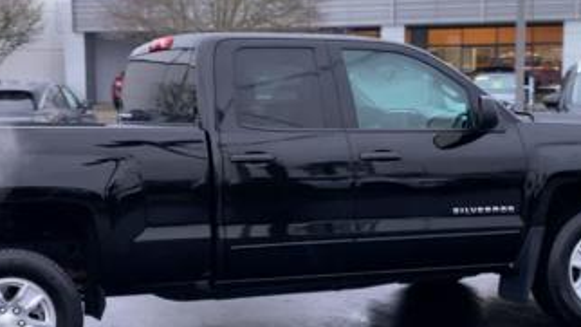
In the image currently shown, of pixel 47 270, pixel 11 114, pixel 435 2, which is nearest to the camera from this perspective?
pixel 47 270

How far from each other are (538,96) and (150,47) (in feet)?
105

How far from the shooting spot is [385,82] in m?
7.23

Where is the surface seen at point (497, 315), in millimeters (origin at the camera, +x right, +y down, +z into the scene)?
(1521, 1118, 8249)

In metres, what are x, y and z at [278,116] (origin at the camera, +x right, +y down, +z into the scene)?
(-0.07, -0.29, 6.86)

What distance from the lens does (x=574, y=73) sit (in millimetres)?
14856

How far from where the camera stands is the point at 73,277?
6739mm

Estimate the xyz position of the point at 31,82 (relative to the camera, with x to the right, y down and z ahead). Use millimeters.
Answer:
(-3847, -1209, 16451)

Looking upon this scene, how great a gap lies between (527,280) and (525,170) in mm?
753

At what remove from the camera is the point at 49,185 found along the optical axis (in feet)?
20.2

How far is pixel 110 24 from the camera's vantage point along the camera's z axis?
39.5 meters

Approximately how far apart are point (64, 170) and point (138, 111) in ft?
4.63

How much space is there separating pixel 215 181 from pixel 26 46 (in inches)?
1584

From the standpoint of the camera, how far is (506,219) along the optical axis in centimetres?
738

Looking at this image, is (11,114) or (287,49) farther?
(11,114)

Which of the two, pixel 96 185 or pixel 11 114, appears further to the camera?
pixel 11 114

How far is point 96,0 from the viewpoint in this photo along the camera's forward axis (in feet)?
142

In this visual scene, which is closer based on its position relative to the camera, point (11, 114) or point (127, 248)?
point (127, 248)

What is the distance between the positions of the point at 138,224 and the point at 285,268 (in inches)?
39.1

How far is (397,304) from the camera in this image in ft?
28.2

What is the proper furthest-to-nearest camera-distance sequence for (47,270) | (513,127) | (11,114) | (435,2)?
(435,2) > (11,114) > (513,127) > (47,270)

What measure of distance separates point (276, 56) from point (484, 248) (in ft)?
6.08

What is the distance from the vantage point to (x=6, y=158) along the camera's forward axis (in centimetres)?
613
